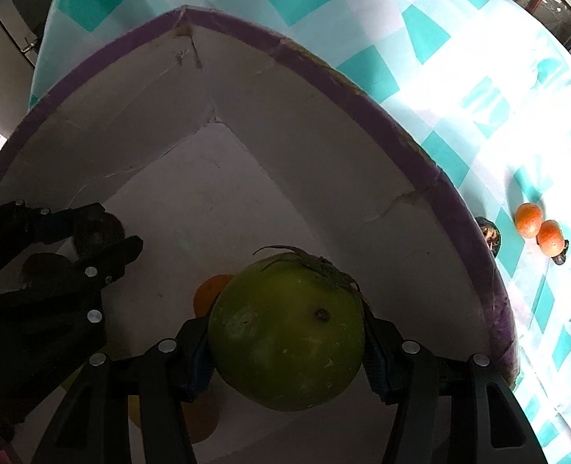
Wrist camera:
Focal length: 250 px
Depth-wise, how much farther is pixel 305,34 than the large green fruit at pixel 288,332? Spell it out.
eight centimetres

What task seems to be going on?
Moving fruit into or out of a container

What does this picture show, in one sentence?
A black gripper is grasping a round green fruit above a light-coloured, purple-rimmed container on a teal-and-white patterned surface.

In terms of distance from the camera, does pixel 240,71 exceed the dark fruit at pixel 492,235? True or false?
false

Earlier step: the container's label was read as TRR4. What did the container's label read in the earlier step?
The container's label read TRR4.

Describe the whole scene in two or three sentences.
A black gripper holds a large, round green fruit over a pale container with a purple rim, which has other fruit-like items inside. The container sits on a teal-and-white checked surface. A few small orange and dark round items lie on that surface to the right.

